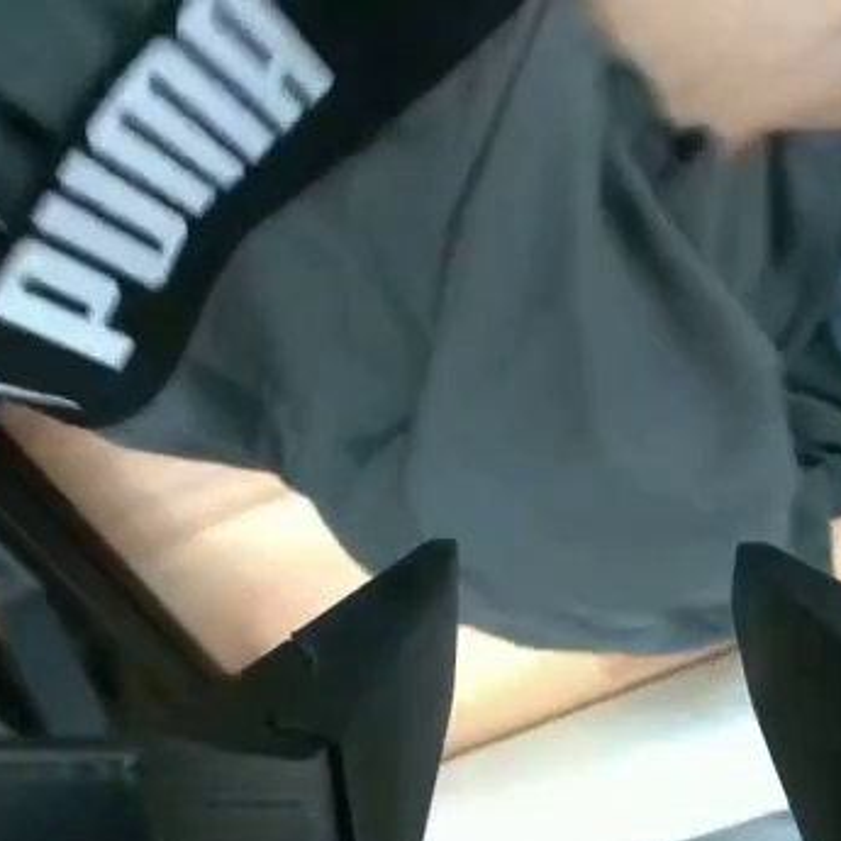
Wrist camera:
From the current fingertip position, the dark grey lettered-waistband garment seen at (539, 366) is reached by moving 0.6 centimeters to the left, 1.7 centimeters up and 5.3 centimeters forward.
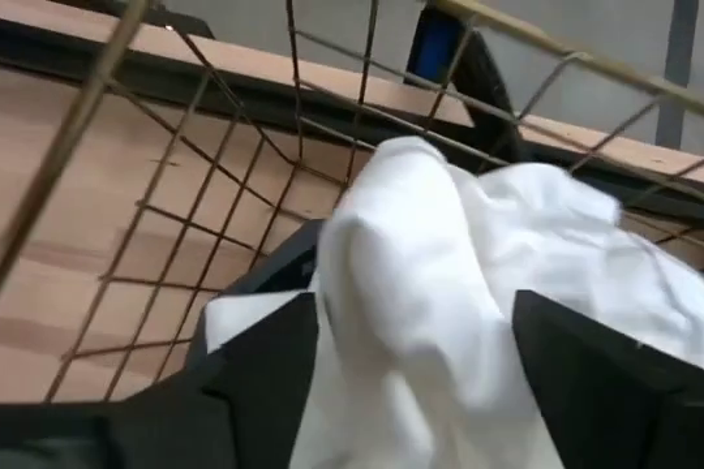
From the current fingertip position, the white cloth seen at (480, 287) is reached by moving 1.5 centimeters to the right, 0.3 centimeters up and 0.4 centimeters forward.
